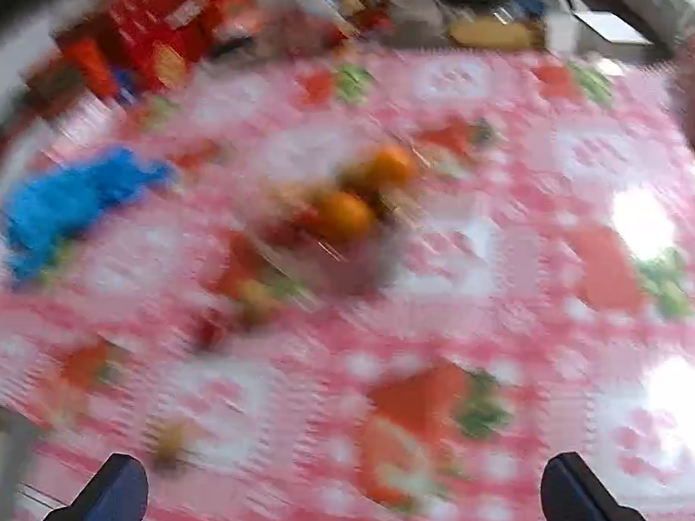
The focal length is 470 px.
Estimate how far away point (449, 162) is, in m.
0.352
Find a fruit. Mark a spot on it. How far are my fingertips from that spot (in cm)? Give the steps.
Where the fingertips would meet: at (346, 453), depth ≈ 12.9 cm
Fruit: at (347, 217), depth ≈ 28.8 cm
Ahead = object depth - fingertip depth = 28.8 - 12.9 = 15.9 cm
Right of the fingertips ≈ 0.2 cm
Down from the fingertips ≈ -10.3 cm
Straight-line distance = √(ahead² + right² + down²) = √(15.9² + 0.2² + (-10.3)²) = 18.9 cm
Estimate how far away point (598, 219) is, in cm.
29.0
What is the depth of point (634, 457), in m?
0.201
